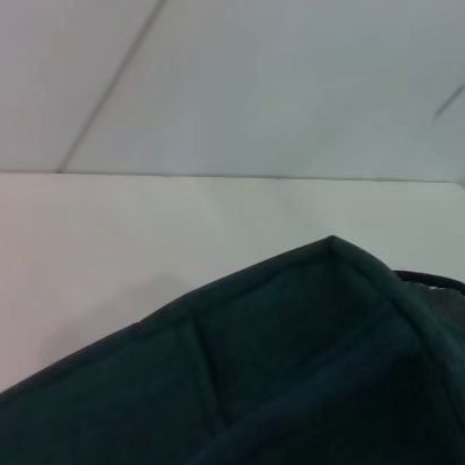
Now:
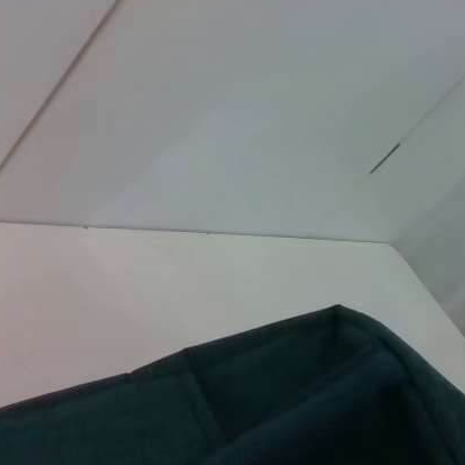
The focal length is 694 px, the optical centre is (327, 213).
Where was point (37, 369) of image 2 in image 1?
[128, 302]
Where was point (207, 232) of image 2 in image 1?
[277, 177]
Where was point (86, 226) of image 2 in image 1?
[165, 175]
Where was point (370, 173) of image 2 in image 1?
[435, 114]
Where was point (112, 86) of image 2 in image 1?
[180, 44]
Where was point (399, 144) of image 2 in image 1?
[462, 84]
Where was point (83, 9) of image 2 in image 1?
out of view
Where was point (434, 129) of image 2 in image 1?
out of view
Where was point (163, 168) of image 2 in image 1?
[232, 118]
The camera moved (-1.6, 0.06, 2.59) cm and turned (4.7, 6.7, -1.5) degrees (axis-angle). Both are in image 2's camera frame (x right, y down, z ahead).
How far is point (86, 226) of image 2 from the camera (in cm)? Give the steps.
In image 1: (165, 175)
Lens distortion: small
Without the rotation = (165, 175) rotated by (-4.7, -6.7, 1.5) degrees = (77, 226)
Shift in x = 77 - 86 = -9 px, too small to triangulate
Depth ≈ 51.4 cm
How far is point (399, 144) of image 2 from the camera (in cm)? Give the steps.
In image 1: (462, 84)
Lens distortion: small
Without the rotation = (462, 84) rotated by (-4.7, -6.7, 1.5) degrees = (381, 146)
Shift in x = 381 - 399 = -18 px
Pixels from centre = 381 - 327 = 54 px
Depth = (focal length · move right - pixels from centre · move ahead) / shift = (694 · (-1.6) - 54 · 2.59) / (-18) = (-1110.4 - 139.86) / (-18) = -1250.26 / (-18) = 69.5 cm
